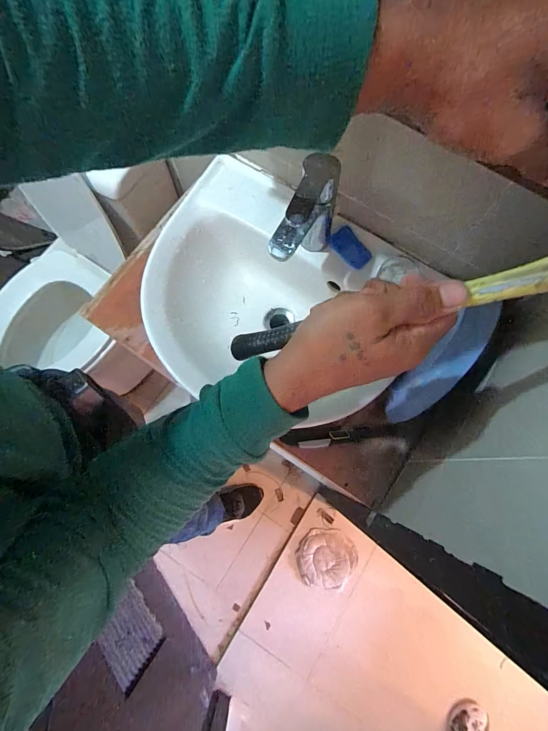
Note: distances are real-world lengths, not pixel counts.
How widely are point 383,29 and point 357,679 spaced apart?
1643 mm

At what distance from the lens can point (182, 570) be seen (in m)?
1.06

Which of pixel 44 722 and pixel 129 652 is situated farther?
pixel 129 652

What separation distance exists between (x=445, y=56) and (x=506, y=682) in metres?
1.69

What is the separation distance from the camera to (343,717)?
98.3 cm

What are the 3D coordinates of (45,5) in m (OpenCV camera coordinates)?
(-0.092, -0.145, 0.145)

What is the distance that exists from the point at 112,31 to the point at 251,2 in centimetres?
6.1

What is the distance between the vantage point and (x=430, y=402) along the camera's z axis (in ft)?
1.42

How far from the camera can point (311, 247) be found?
565mm

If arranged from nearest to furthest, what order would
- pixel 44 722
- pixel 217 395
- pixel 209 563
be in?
1. pixel 217 395
2. pixel 44 722
3. pixel 209 563

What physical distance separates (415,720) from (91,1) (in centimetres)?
154.5

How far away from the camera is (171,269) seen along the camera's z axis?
599 mm

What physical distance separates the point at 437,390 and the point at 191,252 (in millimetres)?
465

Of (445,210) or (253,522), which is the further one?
(253,522)

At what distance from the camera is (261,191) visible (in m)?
0.59

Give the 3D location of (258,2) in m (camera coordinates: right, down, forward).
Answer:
(-0.006, -0.159, 0.152)

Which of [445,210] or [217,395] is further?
[445,210]

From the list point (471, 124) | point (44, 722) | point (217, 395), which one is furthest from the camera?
point (44, 722)

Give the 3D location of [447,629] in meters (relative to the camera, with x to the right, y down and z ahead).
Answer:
(0.742, 1.129, 1.321)

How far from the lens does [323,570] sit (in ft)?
3.45

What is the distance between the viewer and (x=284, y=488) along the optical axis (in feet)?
3.93

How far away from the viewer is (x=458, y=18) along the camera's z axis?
15.8 centimetres

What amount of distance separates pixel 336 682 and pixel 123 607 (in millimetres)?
807
